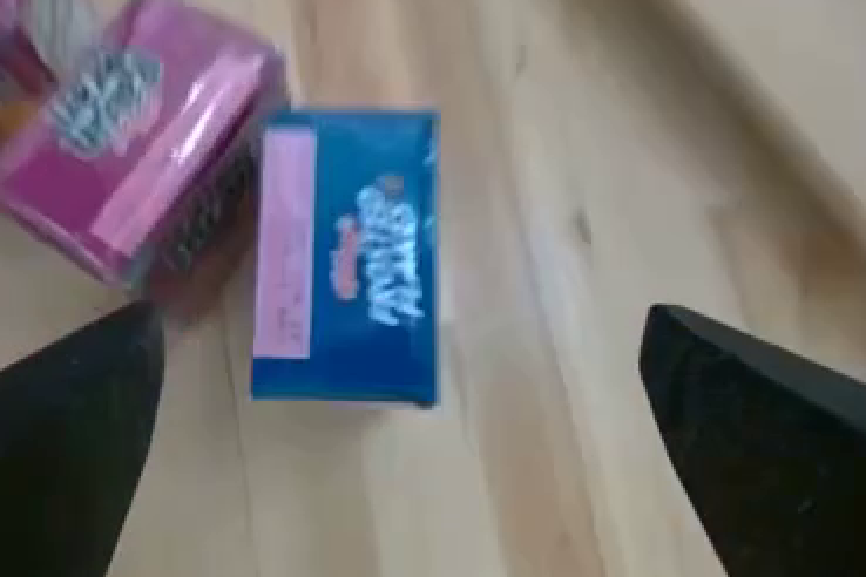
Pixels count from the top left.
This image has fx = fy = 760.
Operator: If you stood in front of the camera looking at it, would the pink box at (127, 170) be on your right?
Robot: yes
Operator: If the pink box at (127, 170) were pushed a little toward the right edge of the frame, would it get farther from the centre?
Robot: no
